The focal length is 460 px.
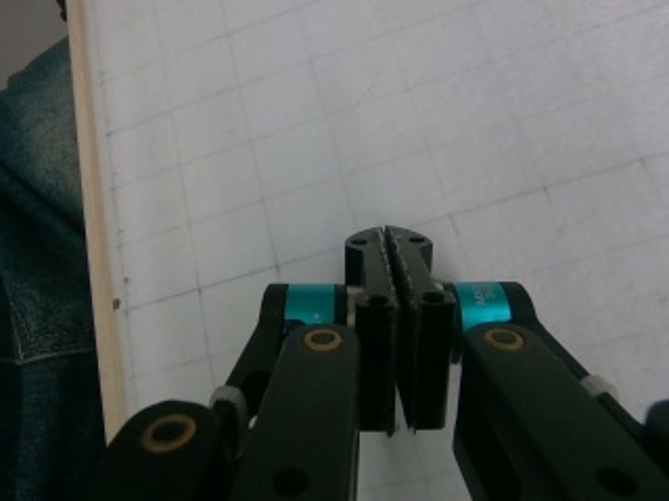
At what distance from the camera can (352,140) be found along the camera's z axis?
128 mm

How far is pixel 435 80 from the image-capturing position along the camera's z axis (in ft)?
0.42

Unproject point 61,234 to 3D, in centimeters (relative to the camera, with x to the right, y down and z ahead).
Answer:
(-14.1, -0.8, 23.3)

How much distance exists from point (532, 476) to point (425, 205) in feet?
0.26

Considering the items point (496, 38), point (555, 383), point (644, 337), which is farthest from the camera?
point (496, 38)

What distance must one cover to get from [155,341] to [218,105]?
73 mm

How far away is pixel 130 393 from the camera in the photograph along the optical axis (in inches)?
4.92

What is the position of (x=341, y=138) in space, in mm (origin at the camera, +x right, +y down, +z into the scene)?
(2, -32, 129)

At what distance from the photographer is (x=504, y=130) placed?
0.12 m

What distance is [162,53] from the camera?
14.9 cm

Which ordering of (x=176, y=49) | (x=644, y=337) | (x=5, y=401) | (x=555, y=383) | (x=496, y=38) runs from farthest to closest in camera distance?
1. (x=5, y=401)
2. (x=176, y=49)
3. (x=496, y=38)
4. (x=644, y=337)
5. (x=555, y=383)

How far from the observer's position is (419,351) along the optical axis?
0.08 m

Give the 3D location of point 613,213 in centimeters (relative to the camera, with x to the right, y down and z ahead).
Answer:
(6.8, -0.9, 10.9)

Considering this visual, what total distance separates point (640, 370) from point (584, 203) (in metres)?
0.04

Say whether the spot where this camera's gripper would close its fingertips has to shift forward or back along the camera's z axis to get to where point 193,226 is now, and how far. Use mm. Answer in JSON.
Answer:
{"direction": "forward", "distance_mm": 20}

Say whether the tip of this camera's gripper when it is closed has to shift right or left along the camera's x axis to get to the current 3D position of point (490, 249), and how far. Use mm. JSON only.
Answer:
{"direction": "right", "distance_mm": 30}

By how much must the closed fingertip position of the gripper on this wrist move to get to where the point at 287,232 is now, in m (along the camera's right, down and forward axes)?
(-0.022, -0.011, 0.014)

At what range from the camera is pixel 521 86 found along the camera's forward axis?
0.398ft

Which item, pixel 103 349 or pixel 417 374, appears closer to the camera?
pixel 417 374

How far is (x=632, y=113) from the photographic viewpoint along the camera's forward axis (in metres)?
0.11

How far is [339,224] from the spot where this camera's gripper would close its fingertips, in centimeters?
1.9

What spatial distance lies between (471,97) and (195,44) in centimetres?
9.0

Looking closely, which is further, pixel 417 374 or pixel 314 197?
pixel 314 197

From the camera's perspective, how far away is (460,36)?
0.13 metres

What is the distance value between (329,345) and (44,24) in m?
1.26

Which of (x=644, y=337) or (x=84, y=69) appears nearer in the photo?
(x=644, y=337)

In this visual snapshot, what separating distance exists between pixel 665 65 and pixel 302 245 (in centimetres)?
10.4
